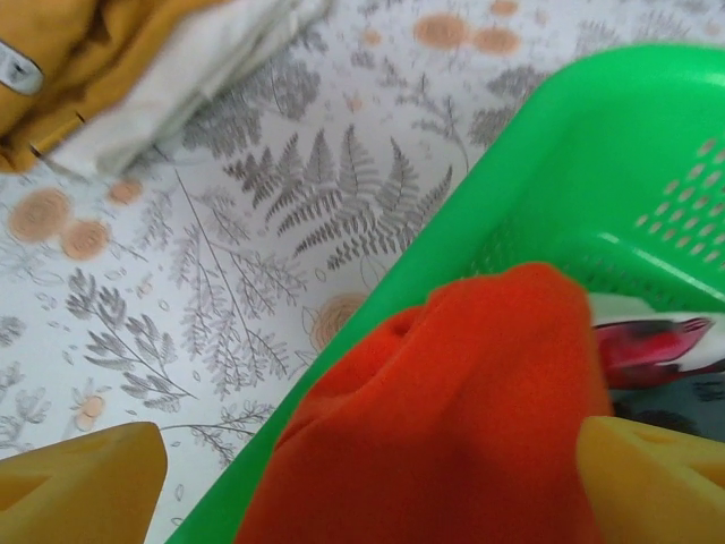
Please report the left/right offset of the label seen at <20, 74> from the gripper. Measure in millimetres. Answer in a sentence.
Laterally, the label seen at <20, 74> lies away from the gripper tips by 187 millimetres left.
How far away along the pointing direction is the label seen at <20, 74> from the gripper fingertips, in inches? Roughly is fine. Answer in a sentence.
In the gripper's forward direction, the gap from the tips to the label seen at <20, 74> measures 8 inches.
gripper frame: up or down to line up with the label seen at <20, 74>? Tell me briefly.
Move the gripper up.
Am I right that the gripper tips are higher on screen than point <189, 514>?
Yes.
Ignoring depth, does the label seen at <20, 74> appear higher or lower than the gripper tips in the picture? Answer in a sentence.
The label seen at <20, 74> is higher in the picture.
